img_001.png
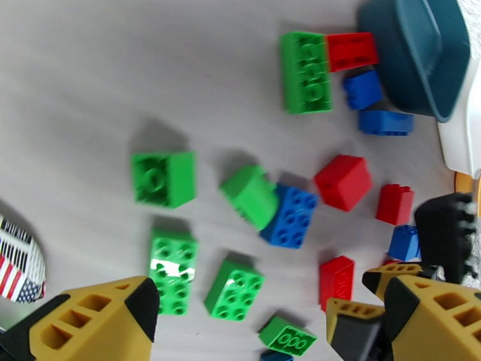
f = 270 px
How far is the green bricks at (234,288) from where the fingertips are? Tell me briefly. The green bricks at (234,288) is 4.5 in away.
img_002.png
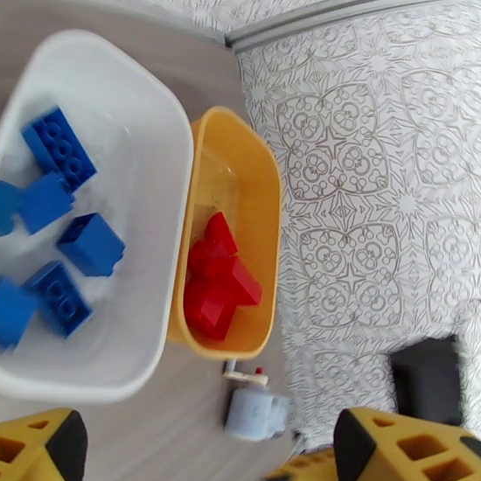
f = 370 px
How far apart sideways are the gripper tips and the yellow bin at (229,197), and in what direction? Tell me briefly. 1.6 in right or so.
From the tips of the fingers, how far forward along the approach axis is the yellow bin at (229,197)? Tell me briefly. 15.4 in ahead.
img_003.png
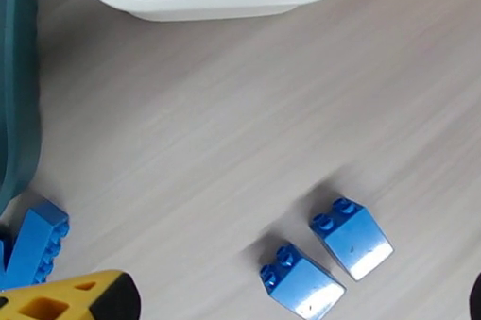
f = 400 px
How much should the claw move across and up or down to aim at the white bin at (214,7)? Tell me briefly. Jog 1.5 in left and 1.8 in up.
